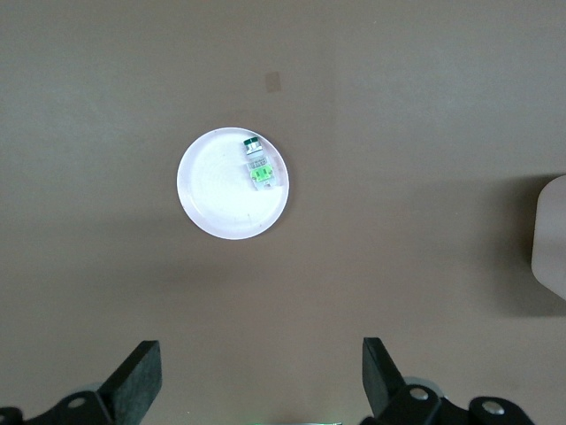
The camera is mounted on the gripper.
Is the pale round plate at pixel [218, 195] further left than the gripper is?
yep

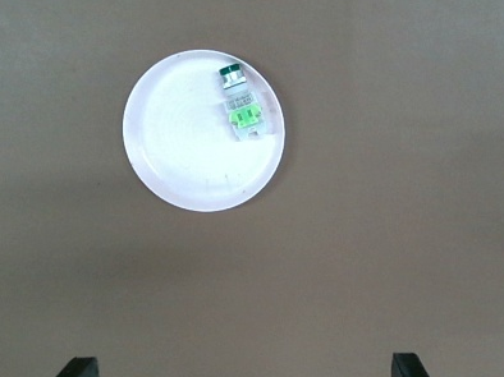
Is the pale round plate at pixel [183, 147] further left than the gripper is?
yep

